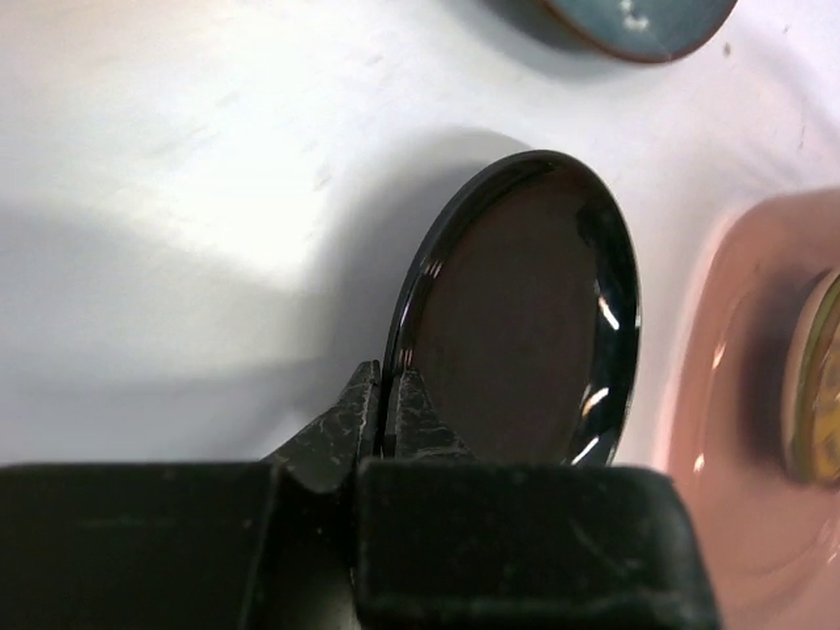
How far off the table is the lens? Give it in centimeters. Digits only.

14.9

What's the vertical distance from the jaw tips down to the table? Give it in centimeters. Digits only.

2.4

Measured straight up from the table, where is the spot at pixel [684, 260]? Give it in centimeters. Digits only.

0.0

